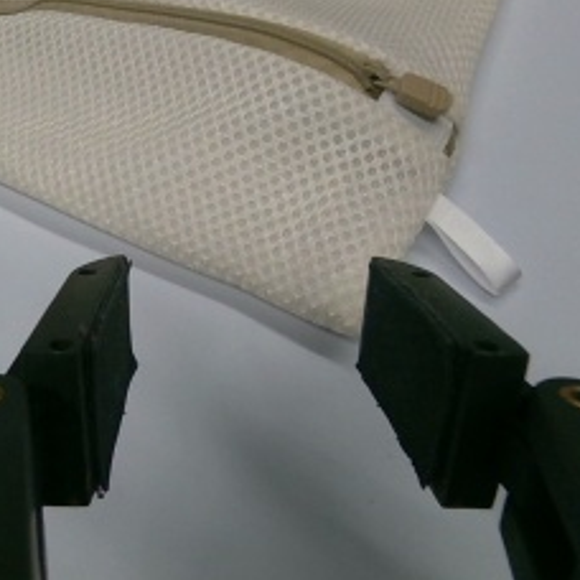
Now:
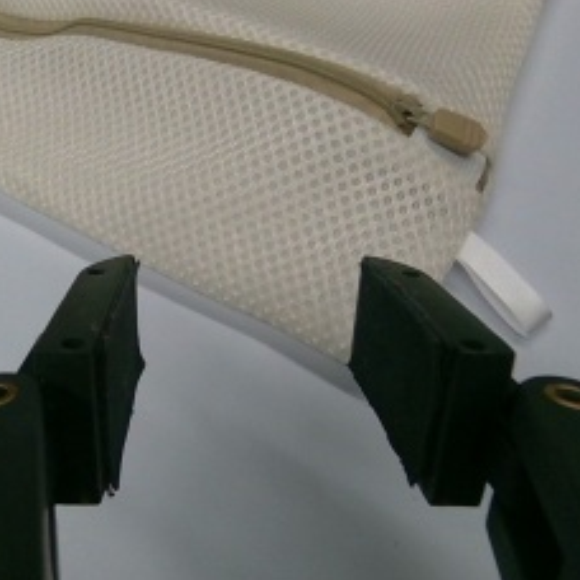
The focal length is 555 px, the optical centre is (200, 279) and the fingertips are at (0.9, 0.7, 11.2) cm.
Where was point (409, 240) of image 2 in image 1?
[378, 200]
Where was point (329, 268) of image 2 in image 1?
[299, 230]
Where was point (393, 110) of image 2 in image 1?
[360, 75]
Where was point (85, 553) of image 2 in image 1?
[73, 552]
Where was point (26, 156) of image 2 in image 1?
out of view
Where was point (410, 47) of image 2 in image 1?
[378, 13]
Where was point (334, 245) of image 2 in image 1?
[304, 207]
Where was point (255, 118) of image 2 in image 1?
[223, 84]
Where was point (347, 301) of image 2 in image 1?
[319, 262]
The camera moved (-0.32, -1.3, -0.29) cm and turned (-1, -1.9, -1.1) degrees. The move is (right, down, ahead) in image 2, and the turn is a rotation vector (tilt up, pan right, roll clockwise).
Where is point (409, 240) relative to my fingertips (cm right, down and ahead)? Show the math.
Match in image 1: (378, 200)
Lens distortion: small
Without the rotation = (378, 200) rotated by (1, 1.9, 1.1) degrees = (401, 193)
Shift in y = 193 - 240 = -47 px
Pixels from centre = 193 - 279 = -86 px
Depth = (focal length × move down - pixels from centre × move ahead) / shift = (555 × (-1.3) - (-86) × (-0.29)) / (-47) = (-721.5 - 24.94) / (-47) = -746.44 / (-47) = 15.9 cm
Right of the camera = (x - centre x) × depth / focal length = (409 - 200) × 15.9 / 555 = 6.0 cm
Down from the camera = (y - centre y) × depth / focal length = (240 - 279) × 15.9 / 555 = -1.1 cm
Offset = (right, down, depth) - fingertips = (6.0, -1.1, 15.9) - (0.9, 0.7, 11.2) = (5.1, -1.8, 4.7) cm
If I closed now, would that point be between the fingertips? no
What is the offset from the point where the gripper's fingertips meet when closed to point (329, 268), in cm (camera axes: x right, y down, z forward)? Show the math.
Match in image 1: (299, 230)
Lens distortion: small
Without the rotation = (299, 230) rotated by (1, 1.9, 1.1) degrees = (319, 222)
Shift in y = 222 - 268 = -46 px
Pixels from centre = 222 - 279 = -57 px
Depth = (focal length × move down - pixels from centre × move ahead) / shift = (555 × (-1.3) - (-57) × (-0.29)) / (-46) = (-721.5 - 16.53) / (-46) = -738.03 / (-46) = 16.0 cm
Right of the camera = (x - centre x) × depth / focal length = (329 - 200) × 16.0 / 555 = 3.7 cm
Down from the camera = (y - centre y) × depth / focal length = (268 - 279) × 16.0 / 555 = -0.3 cm
Offset = (right, down, depth) - fingertips = (3.7, -0.3, 16.0) - (0.9, 0.7, 11.2) = (2.8, -1.0, 4.8) cm
If I closed now, would that point be between the fingertips? no
